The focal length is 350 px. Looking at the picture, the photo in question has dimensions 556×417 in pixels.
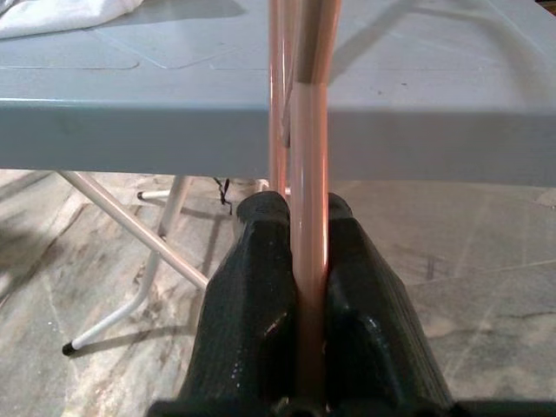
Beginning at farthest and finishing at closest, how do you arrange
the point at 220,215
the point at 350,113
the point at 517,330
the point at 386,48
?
the point at 220,215, the point at 517,330, the point at 386,48, the point at 350,113

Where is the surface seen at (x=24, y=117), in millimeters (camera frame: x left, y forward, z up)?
(112, 156, 39)

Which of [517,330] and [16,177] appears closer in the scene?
[517,330]

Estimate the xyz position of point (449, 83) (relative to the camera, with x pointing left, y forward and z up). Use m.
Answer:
(-0.078, 0.161, 0.056)

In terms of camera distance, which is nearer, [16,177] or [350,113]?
[350,113]

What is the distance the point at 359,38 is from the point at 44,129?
16.2 cm

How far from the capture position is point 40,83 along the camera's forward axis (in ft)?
0.541

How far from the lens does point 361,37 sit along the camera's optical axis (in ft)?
0.627

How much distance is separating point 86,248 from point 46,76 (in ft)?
3.236

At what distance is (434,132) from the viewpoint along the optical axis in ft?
0.507

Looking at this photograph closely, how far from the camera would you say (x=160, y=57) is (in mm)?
178

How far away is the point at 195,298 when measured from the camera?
2.962ft

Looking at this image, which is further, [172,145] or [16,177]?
[16,177]

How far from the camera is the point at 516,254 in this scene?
0.967 m

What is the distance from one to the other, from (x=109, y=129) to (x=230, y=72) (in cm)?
6.1

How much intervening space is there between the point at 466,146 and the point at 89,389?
88.3 centimetres

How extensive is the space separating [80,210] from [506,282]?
1.264 metres

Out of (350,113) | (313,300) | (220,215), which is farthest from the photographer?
(220,215)

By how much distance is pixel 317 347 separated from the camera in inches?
2.41

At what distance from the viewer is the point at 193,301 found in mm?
897

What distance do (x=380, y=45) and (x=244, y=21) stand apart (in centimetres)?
8.1

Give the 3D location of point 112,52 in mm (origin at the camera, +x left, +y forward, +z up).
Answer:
(87, 185, 81)

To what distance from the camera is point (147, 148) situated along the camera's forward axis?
16.2 cm
